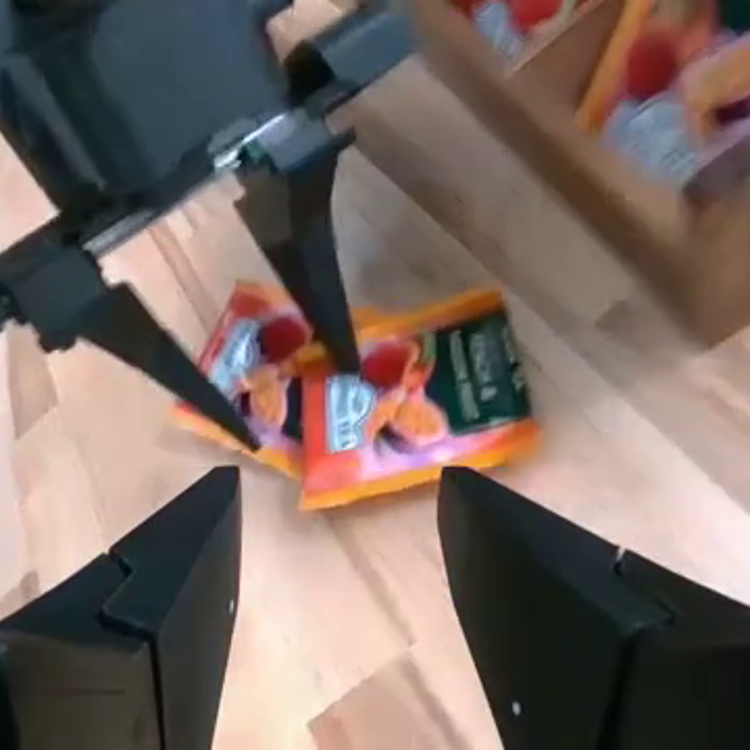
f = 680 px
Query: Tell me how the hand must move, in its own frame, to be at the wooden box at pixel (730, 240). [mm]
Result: It's 85 millimetres to the right, 32 millimetres up and 50 millimetres forward.
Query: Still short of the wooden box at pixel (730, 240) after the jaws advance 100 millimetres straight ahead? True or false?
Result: false
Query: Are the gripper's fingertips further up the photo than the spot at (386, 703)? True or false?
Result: True.
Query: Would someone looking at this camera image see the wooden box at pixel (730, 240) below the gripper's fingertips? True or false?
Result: False.
